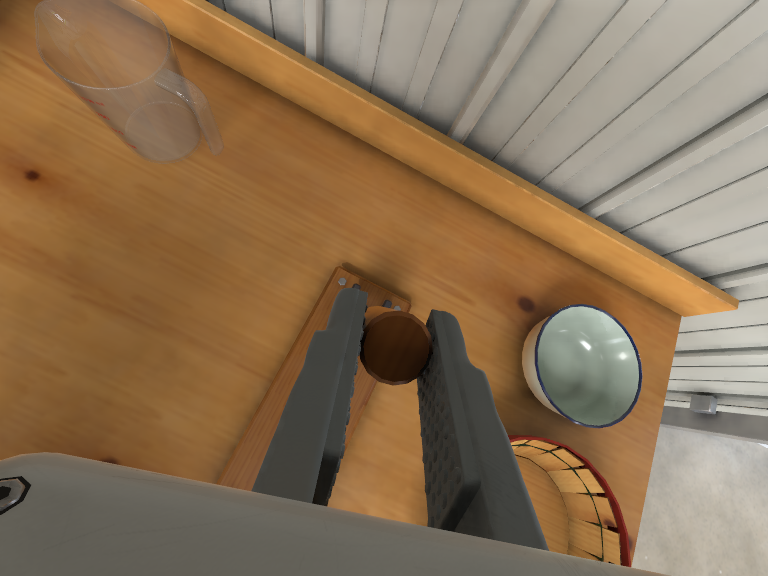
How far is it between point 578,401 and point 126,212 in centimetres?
68.2

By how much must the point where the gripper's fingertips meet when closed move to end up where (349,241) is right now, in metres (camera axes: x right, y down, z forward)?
(-0.054, -0.076, 0.360)

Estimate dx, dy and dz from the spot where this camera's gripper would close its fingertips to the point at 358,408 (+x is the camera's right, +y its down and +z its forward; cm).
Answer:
(-3.6, 14.5, 29.1)

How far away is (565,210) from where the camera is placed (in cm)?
49.5

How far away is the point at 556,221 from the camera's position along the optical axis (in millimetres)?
517

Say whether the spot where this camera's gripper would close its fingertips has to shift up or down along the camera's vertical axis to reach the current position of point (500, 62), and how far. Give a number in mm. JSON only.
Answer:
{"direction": "up", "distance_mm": 249}

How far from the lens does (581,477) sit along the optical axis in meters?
0.446

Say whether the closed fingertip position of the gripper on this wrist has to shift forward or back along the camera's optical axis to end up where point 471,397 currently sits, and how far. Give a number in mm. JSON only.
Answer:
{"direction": "back", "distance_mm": 58}

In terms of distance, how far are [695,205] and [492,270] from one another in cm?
25.6

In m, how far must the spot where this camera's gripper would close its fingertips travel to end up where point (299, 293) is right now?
0.351

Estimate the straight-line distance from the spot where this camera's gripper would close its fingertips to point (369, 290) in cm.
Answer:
33.0

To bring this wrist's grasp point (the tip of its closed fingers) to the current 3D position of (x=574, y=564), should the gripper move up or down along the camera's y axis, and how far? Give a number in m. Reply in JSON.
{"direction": "down", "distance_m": 0.029}

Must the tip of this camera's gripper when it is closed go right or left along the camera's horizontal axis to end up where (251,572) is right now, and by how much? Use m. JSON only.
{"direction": "left", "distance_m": 0.017}

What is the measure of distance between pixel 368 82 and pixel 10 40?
19.70 inches

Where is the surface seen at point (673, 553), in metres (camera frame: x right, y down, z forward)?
(1.023, 0.938, 1.216)

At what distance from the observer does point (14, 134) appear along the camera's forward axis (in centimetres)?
45.1

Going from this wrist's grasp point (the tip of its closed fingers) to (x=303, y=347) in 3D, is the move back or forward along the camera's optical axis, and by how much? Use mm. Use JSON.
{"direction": "forward", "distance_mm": 295}

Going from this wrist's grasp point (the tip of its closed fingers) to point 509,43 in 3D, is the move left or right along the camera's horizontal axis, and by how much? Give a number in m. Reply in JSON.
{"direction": "right", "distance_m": 0.123}

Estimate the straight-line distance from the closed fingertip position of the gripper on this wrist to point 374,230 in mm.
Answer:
384

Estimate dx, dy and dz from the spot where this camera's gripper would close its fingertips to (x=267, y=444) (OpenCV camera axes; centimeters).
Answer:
(-14.2, 17.8, 26.2)
